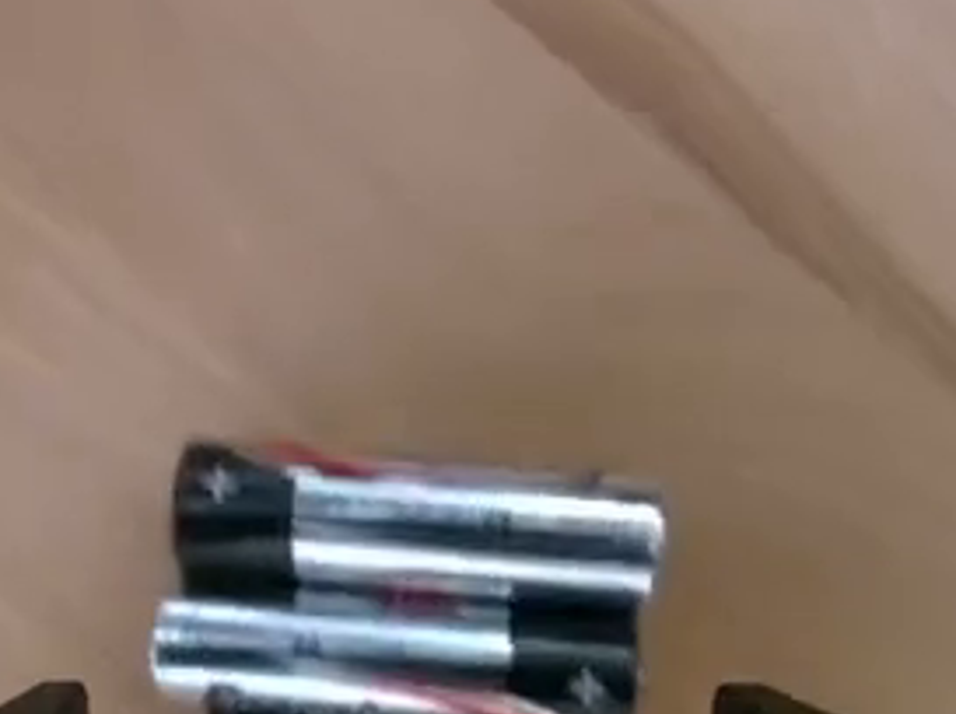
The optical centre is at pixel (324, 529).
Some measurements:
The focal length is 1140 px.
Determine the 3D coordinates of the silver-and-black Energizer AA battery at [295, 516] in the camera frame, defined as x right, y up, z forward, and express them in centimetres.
(-0.3, 0.1, 11.3)
